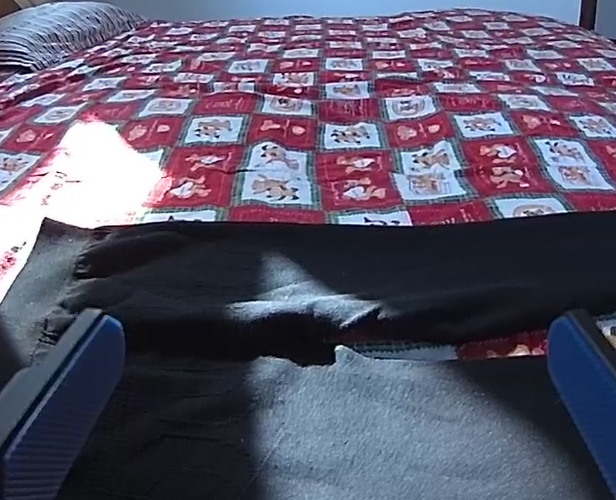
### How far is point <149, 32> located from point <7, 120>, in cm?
Approx. 74.0 cm.

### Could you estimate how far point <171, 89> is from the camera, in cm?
Approx. 85.8 cm.

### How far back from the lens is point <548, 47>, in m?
Approx. 1.096 m.

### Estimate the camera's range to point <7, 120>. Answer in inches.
Approx. 29.7 in.

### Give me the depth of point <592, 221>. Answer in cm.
Approx. 45.9 cm.

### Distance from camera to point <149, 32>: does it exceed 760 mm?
Yes.

